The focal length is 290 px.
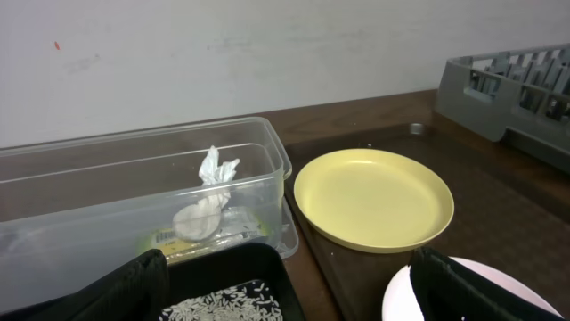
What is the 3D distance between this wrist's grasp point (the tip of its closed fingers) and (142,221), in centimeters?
18.4

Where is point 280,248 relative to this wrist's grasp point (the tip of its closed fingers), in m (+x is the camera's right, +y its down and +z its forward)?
(-0.006, 0.056, 0.203)

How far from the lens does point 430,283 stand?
0.258 feet

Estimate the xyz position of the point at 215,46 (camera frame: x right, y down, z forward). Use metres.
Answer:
(-0.133, -0.209, 0.528)

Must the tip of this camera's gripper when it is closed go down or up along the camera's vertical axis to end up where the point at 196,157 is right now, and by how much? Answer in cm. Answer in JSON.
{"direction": "up", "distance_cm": 3.8}

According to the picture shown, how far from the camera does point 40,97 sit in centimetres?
49.8

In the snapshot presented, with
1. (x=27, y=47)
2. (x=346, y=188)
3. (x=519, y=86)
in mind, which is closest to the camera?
(x=346, y=188)

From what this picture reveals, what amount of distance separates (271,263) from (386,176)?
21.8 centimetres

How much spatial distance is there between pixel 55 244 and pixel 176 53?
0.391 metres

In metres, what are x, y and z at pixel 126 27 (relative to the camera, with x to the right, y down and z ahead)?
(-0.270, -0.223, 0.479)

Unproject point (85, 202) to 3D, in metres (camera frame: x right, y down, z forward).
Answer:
(-0.245, 0.050, 0.347)

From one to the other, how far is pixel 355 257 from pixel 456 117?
0.396 meters

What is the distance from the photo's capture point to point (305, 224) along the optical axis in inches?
12.90

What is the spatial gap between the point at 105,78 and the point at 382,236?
1.709 feet

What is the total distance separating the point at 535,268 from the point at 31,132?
30.00 inches

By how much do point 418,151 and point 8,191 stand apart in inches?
20.82

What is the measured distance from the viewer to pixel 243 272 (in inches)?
10.38

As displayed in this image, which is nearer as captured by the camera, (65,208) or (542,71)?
(65,208)

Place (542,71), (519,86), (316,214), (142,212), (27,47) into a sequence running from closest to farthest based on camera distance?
(142,212)
(316,214)
(519,86)
(27,47)
(542,71)

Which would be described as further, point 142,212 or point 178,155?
point 178,155

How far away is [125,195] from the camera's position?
357 mm

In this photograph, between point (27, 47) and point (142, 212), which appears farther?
point (27, 47)

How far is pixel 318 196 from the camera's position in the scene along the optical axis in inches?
14.45

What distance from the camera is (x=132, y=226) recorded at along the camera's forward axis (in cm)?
23.6

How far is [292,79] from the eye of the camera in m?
0.594

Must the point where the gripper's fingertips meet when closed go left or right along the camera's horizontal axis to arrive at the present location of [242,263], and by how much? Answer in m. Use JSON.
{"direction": "left", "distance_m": 0.039}

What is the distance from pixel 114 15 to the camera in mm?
467
